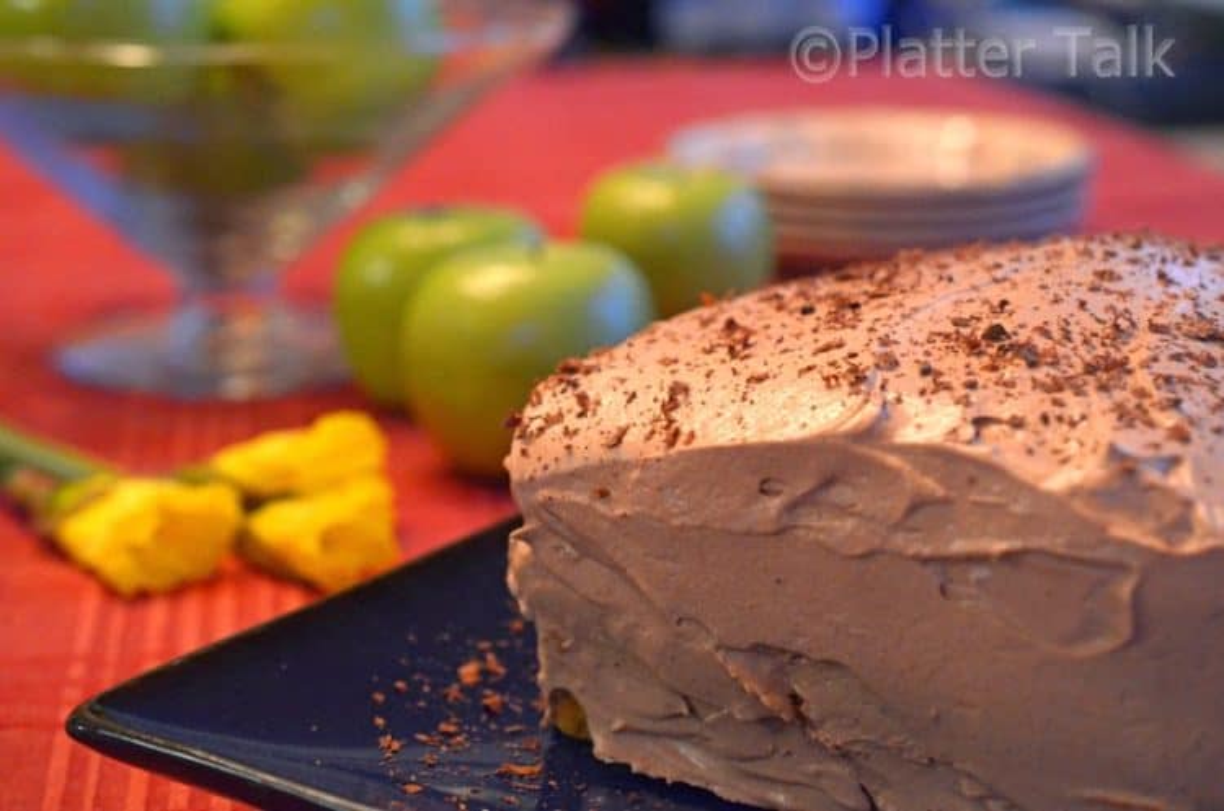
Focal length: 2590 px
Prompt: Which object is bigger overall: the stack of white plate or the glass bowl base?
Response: The stack of white plate is bigger in reality.

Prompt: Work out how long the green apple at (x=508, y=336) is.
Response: Somewhere around 0.081 meters.

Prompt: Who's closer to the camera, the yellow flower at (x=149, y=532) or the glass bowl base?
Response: The yellow flower is closer.

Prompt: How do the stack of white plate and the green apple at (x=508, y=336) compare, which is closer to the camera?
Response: The green apple, by the look of it.

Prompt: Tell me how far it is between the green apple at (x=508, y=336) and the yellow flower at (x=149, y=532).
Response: Approximately 0.128 meters.

